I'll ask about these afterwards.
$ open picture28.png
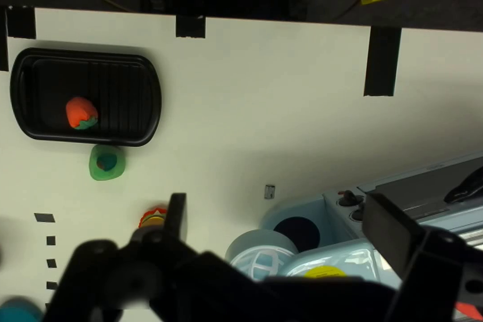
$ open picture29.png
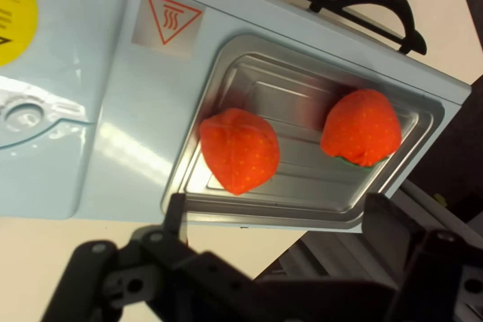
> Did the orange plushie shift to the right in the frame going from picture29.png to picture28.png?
no
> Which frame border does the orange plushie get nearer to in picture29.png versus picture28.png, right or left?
right
